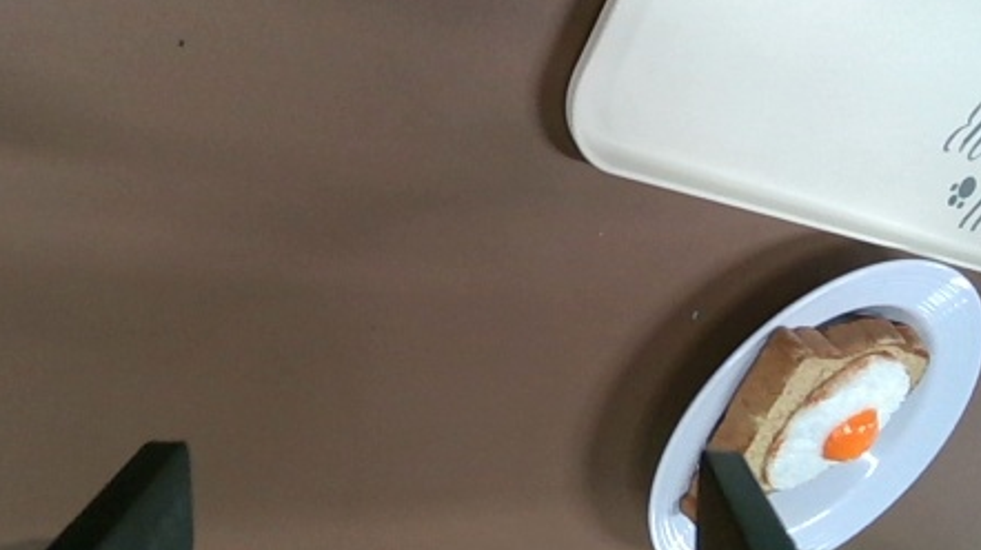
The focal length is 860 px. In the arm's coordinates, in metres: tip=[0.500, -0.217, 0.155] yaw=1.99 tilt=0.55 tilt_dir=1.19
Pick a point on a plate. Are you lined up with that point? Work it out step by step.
Plate: at (937, 404)
Going straight down, the gripper lands at: (284, 161)
Error right in the image ≈ 0.342 m
Error up in the image ≈ -0.219 m
Image right, in the arm's axes = (cos(yaw), sin(yaw)) = (cos(1.99), sin(1.99)) = (-0.407, 0.913)
Image up, in the arm's axes = (-sin(yaw), cos(yaw)) = (-0.913, -0.407)
Move = error right × image right + error up × image up = 0.342 × (-0.407, 0.913) + (-0.219) × (-0.913, -0.407) = (0.061, 0.401) m
Goal = tip + move = (0.500, -0.217) + (0.061, 0.401) = (0.561, 0.184) m
Distance to move = √(0.061² + 0.401²) = 0.406 m
Lined up (within 0.02 m)? 0.406 ≥ 0.02, so no
